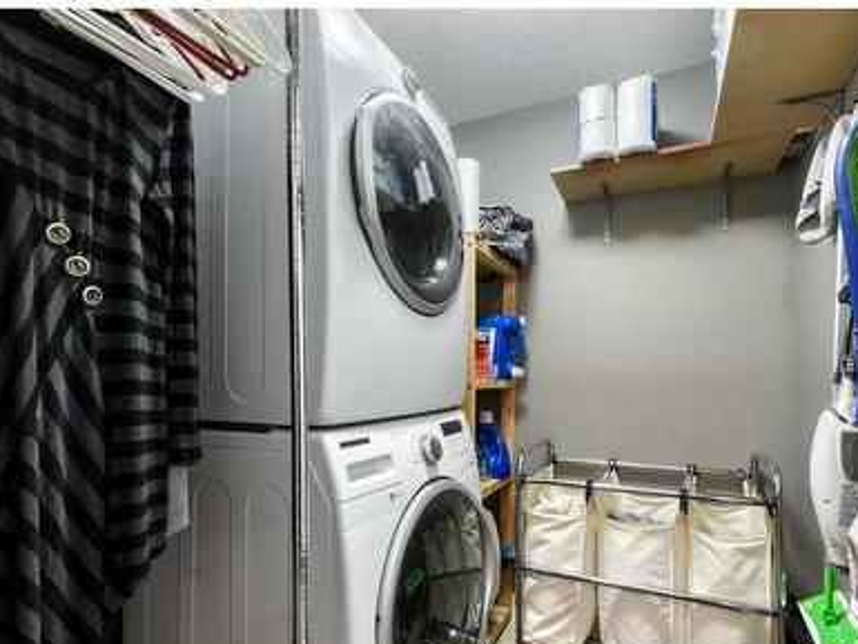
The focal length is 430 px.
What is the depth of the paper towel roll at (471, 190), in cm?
159.4
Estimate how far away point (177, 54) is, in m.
0.56
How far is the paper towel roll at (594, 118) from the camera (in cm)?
162.8
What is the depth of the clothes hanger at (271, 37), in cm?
59.9
